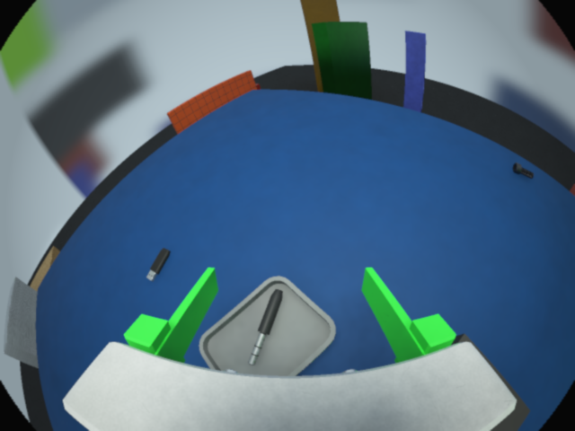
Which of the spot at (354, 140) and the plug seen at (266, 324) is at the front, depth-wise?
The plug seen at (266, 324) is closest.
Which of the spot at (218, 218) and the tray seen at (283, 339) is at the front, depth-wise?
The tray seen at (283, 339) is closest.
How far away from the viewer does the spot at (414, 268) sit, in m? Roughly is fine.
I'd say 0.16m.
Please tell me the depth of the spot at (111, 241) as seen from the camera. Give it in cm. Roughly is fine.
Around 28cm.
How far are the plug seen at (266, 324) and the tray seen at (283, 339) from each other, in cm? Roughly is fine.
roughly 2cm
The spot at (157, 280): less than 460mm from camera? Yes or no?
yes
